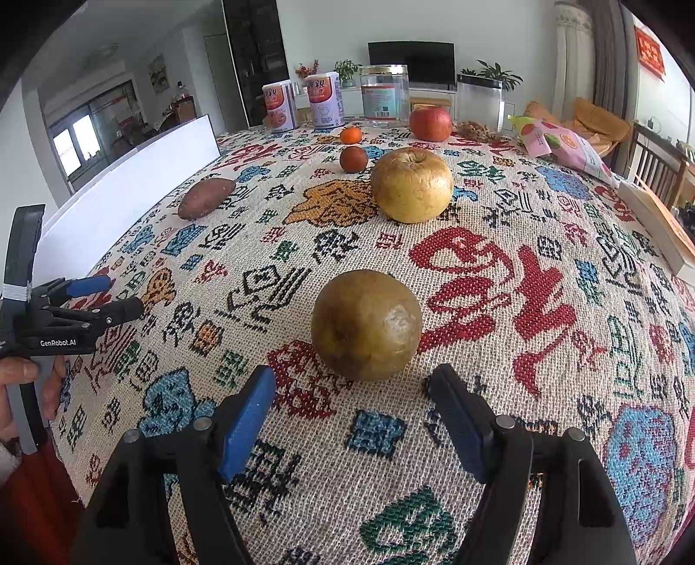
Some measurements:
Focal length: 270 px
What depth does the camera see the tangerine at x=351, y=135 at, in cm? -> Its depth is about 35.2 centimetres.
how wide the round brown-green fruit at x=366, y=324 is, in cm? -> I'd put it at 4.6 centimetres.
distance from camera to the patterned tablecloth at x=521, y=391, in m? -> The depth is 0.108 metres.
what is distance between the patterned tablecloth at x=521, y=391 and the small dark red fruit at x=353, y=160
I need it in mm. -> Close to 267 millimetres.
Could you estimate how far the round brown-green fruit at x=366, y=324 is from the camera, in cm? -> I'd estimate 9.8 centimetres.
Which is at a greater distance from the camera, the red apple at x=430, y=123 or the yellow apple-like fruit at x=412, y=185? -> The red apple lies farther out.
